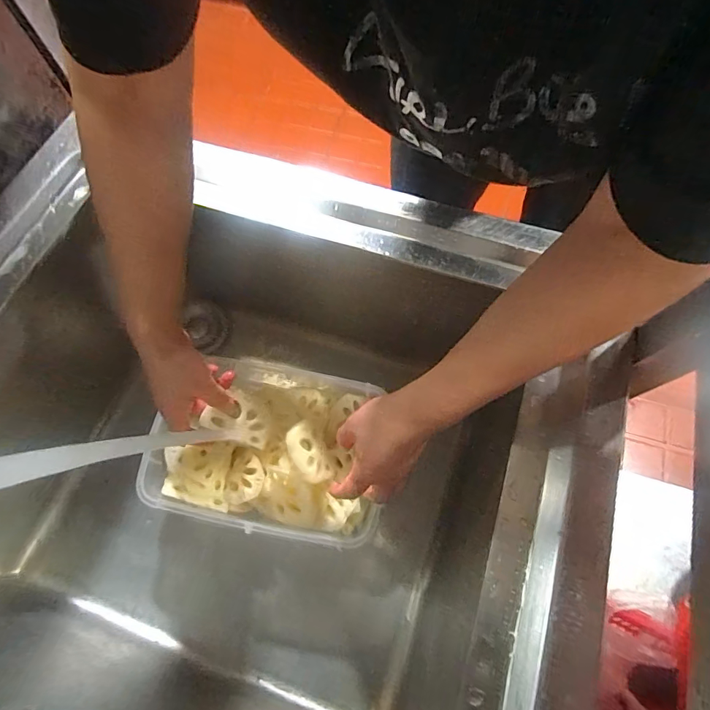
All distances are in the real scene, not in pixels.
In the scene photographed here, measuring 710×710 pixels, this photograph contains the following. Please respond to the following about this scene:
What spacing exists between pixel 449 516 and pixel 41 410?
45.3 cm

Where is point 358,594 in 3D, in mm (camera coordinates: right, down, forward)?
(4, 268, 481)

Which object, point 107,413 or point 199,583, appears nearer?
point 199,583

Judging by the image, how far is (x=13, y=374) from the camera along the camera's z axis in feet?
1.321

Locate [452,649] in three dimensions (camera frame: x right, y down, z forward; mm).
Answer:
(94, 283, 414)

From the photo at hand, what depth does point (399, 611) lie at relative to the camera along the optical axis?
18.41 inches

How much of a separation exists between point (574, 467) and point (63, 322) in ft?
1.625

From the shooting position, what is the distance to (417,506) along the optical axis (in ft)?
1.671

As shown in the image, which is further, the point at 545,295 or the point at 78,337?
the point at 78,337

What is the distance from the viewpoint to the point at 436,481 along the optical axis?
1.692ft

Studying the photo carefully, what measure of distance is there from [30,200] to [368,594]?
0.535 meters

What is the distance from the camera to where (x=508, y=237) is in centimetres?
39.5

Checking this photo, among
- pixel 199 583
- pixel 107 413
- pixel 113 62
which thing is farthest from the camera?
pixel 107 413

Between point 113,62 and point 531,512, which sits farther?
point 531,512

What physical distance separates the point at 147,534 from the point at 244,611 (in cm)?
14.4

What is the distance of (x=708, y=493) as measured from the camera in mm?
213

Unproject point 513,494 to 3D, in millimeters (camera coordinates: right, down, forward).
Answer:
(117, 102, 316)

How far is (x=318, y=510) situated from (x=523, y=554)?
0.747 ft

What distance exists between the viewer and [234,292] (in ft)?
2.089

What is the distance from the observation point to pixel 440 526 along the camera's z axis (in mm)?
491

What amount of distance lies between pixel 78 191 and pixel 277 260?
0.282 metres

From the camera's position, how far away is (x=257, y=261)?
0.650m

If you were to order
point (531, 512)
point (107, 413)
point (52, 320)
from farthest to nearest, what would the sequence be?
point (107, 413)
point (52, 320)
point (531, 512)
